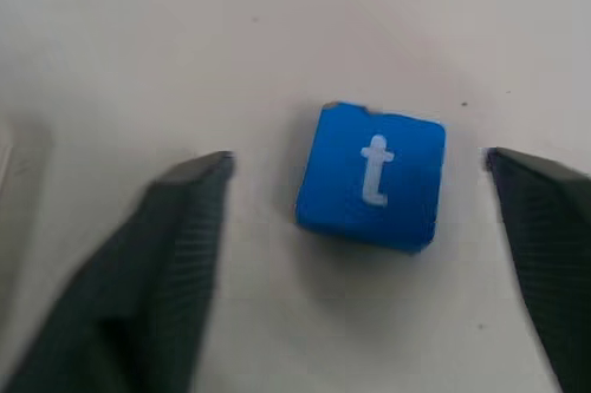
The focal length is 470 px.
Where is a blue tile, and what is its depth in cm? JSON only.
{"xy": [370, 190], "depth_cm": 10.6}
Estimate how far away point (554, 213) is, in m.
0.076
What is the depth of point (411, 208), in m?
0.105
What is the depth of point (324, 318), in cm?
10.4
